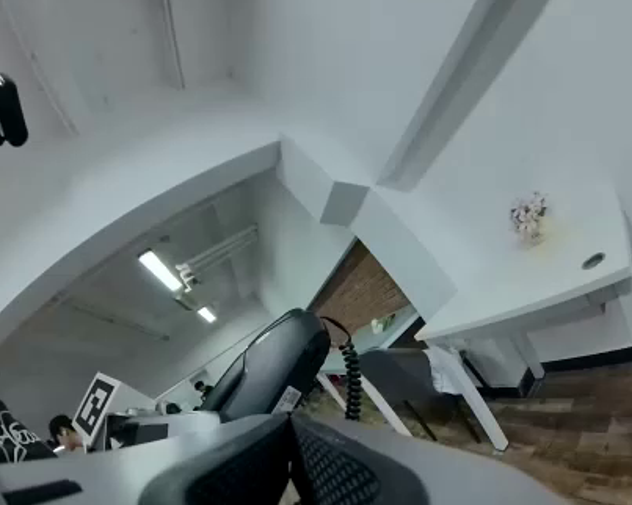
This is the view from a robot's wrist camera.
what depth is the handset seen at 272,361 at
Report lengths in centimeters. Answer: 15.8 centimeters.
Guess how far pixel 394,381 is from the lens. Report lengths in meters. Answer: 1.071 meters.
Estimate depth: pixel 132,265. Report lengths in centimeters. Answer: 293.2 centimeters.
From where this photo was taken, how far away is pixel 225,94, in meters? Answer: 1.647 meters.
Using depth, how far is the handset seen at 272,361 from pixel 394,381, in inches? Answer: 45.7 inches.
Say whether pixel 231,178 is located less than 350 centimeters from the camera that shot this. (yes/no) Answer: Yes.
